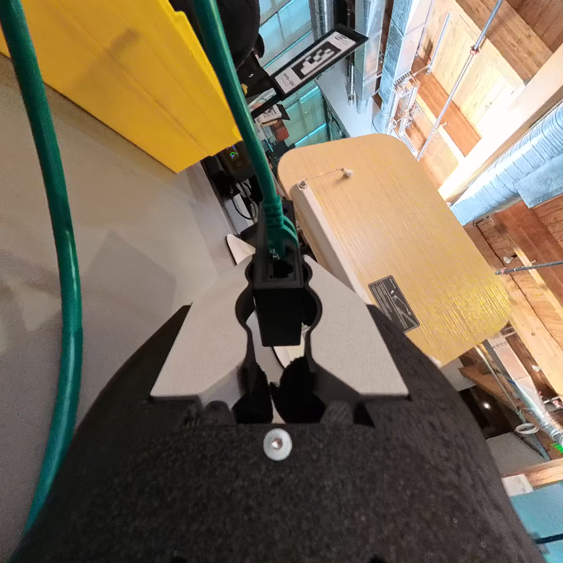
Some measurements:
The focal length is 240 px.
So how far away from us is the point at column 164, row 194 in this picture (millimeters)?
Roughly 253 mm from the viewpoint.
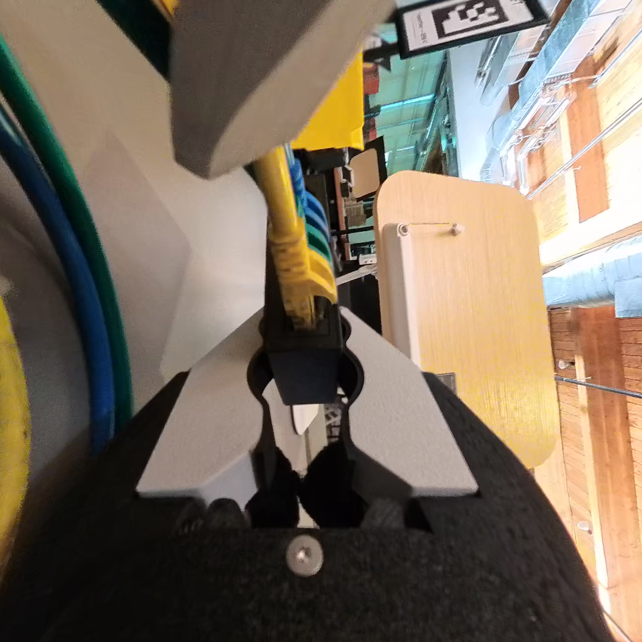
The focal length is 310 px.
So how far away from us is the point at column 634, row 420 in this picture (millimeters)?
Roughly 3426 mm from the viewpoint.
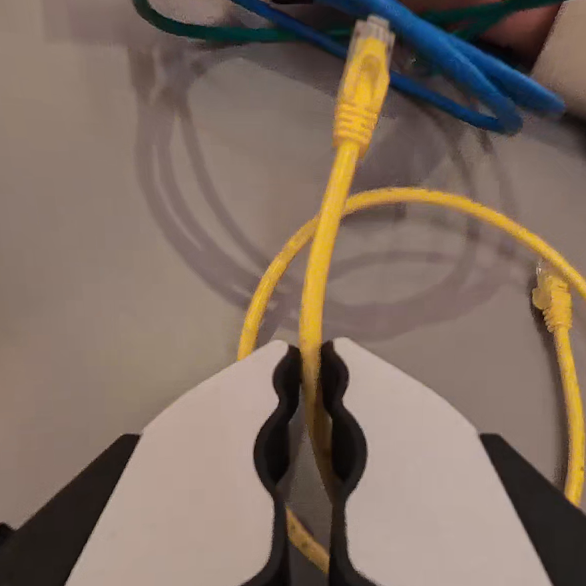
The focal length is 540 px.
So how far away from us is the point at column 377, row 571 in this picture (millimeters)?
Roughly 65 mm from the viewpoint.
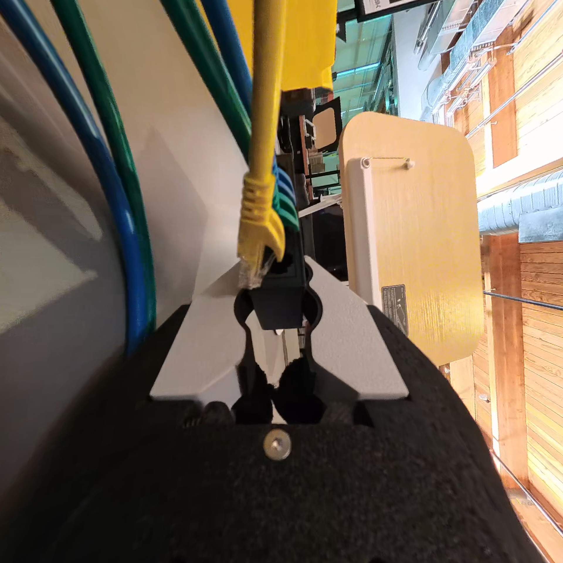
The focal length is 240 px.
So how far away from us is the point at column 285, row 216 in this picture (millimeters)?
Roughly 89 mm from the viewpoint.
